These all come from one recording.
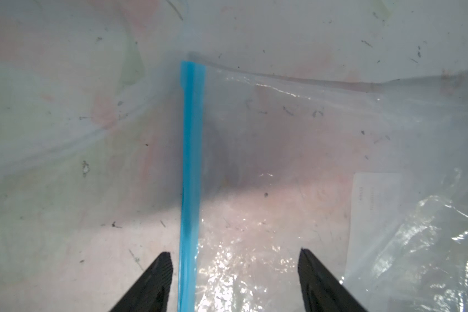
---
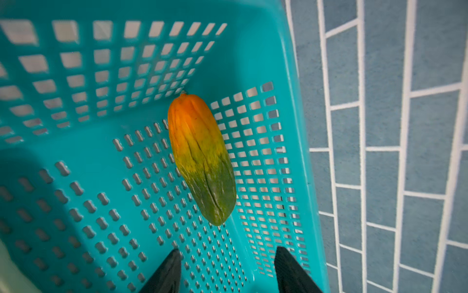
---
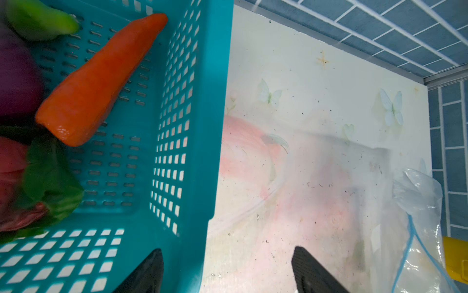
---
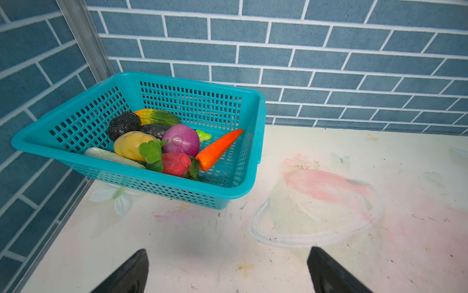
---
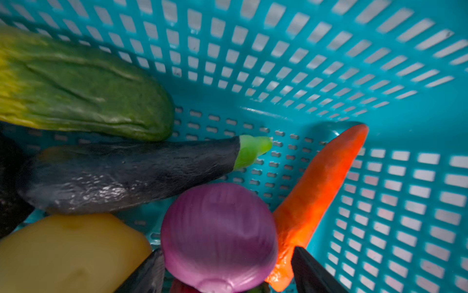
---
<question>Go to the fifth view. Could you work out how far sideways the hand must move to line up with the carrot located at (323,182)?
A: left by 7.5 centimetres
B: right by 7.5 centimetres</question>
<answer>B</answer>
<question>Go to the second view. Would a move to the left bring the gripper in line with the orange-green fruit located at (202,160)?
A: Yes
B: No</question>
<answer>A</answer>
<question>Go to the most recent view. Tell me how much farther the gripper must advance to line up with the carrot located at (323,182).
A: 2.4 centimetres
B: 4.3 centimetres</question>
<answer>B</answer>
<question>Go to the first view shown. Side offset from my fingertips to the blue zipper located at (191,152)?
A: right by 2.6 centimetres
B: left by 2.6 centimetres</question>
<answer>B</answer>
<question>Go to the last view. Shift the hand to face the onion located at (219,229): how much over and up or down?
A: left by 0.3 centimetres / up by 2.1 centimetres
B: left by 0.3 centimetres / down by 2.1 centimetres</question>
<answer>A</answer>
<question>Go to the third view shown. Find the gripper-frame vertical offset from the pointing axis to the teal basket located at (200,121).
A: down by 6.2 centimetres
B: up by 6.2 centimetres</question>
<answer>B</answer>
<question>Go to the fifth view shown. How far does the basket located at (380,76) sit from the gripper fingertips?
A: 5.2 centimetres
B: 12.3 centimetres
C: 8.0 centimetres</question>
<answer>B</answer>
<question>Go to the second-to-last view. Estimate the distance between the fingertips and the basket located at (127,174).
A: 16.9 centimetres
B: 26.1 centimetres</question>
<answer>A</answer>
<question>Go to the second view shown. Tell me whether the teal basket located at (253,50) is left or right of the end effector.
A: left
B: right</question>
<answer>B</answer>
